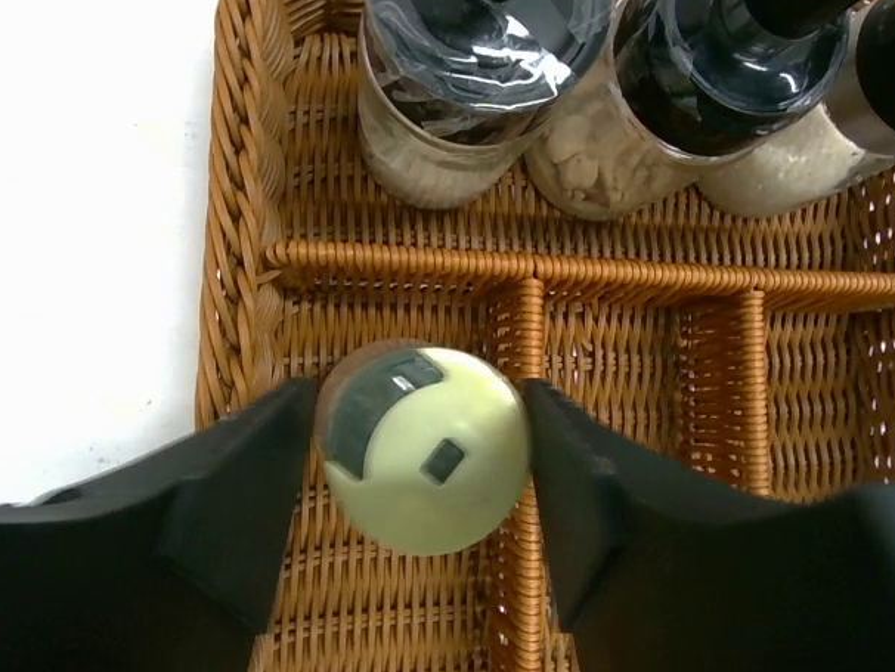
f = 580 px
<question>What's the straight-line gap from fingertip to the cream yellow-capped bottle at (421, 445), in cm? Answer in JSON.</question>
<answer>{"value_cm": 2.6}</answer>
